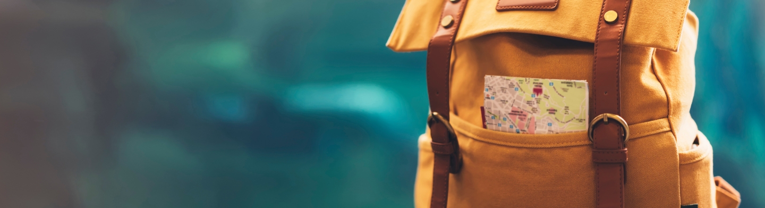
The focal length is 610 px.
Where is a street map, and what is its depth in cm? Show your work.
Pixel: (535, 105)
Edge pixels: (483, 102), (588, 108)
Span in pixels = sqrt((588 - 483)^2 + (108 - 102)^2) = 105 px
Actual span: about 11.0 cm
Distance from the camera = focal length * actual span / span in pixels = 610 * 11.0 / 105 = 63.9 cm
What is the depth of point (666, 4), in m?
0.582
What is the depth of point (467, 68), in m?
0.707
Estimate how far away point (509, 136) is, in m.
0.649
